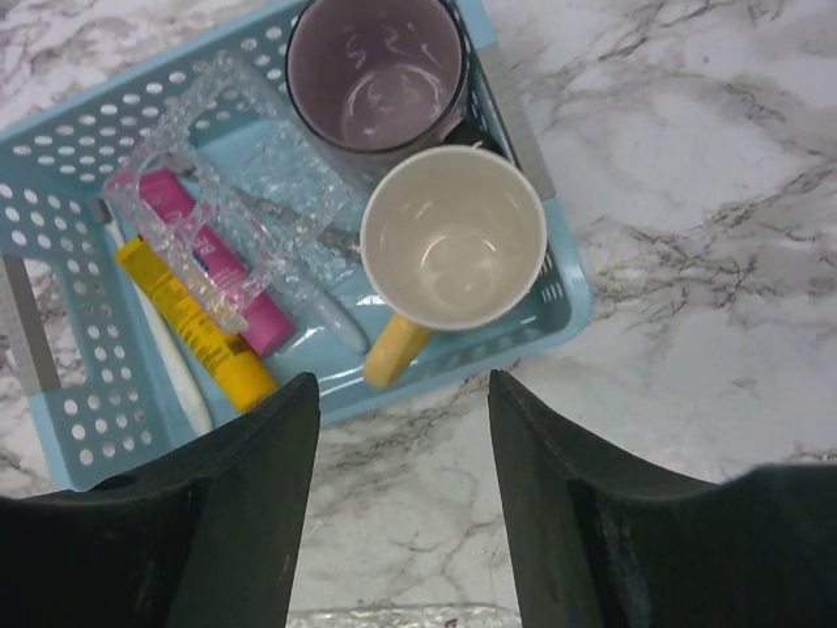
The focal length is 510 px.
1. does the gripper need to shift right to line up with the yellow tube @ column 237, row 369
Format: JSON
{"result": false}
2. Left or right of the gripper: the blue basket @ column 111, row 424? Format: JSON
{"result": "left"}
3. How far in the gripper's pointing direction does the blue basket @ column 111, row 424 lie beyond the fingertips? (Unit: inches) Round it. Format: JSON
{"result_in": 3}
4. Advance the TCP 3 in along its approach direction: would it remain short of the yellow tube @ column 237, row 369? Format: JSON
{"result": true}
